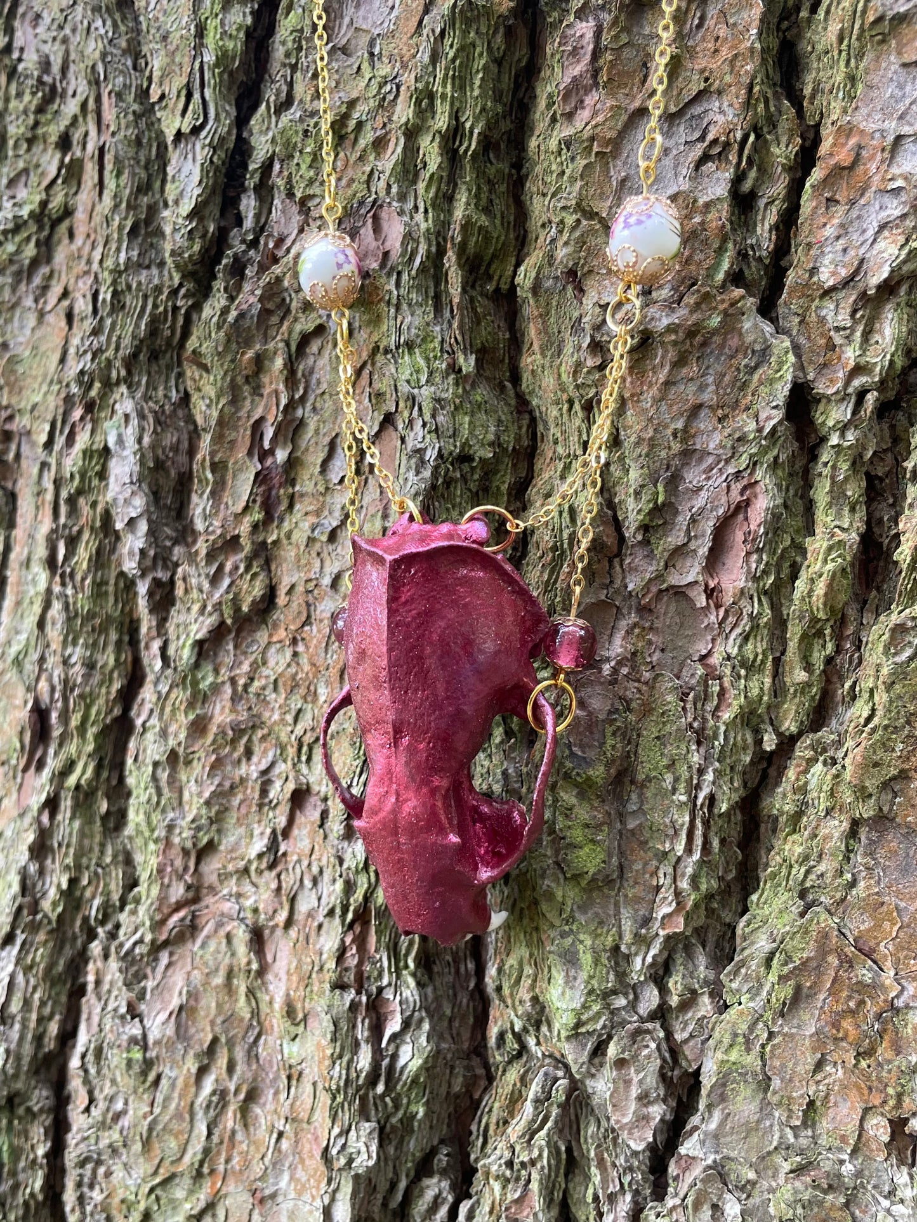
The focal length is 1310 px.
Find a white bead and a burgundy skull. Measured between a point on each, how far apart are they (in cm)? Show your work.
White bead: at (645, 240), depth ≈ 19.9 cm
Burgundy skull: at (439, 717), depth ≈ 19.9 cm
Offset in the image plane ≈ 7.9 cm
Depth offset = 19.9 − 19.9 = 0.0 cm
Distance = √(offset in the image plane² + depth offset²) = √(7.9² + 0.0²) = 7.9 cm
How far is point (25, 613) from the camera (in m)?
0.262
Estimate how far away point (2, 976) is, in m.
0.251
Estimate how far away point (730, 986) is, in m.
0.205
